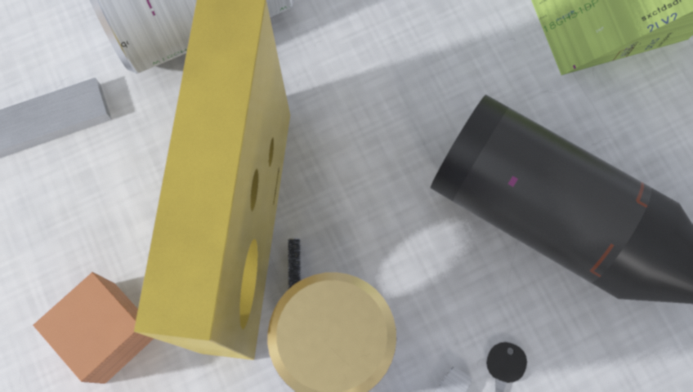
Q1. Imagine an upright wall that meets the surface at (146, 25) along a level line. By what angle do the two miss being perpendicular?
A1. 52 degrees

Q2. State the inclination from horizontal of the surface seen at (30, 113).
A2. 0 degrees

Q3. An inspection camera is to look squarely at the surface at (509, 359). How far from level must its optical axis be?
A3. 90 degrees

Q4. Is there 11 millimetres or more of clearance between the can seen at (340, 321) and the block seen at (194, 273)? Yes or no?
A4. yes

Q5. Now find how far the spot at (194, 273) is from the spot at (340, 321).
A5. 62 millimetres

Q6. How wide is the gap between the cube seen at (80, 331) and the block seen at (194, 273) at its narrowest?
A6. 26 millimetres

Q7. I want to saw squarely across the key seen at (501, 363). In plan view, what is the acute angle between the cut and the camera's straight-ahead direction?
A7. 60 degrees

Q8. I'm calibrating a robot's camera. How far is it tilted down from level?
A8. 75 degrees

